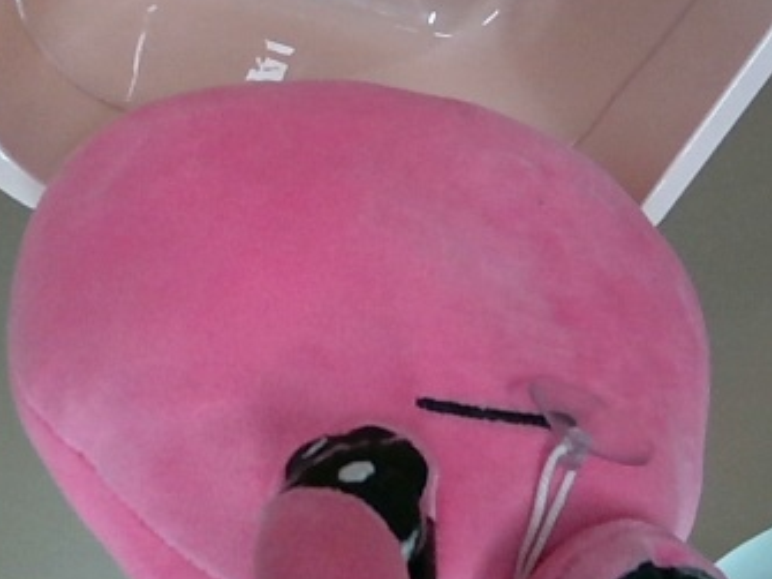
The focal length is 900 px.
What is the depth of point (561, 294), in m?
0.209
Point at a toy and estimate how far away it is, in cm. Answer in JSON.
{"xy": [332, 317], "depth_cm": 18.8}
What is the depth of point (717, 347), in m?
0.604
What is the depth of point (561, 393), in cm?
18.9
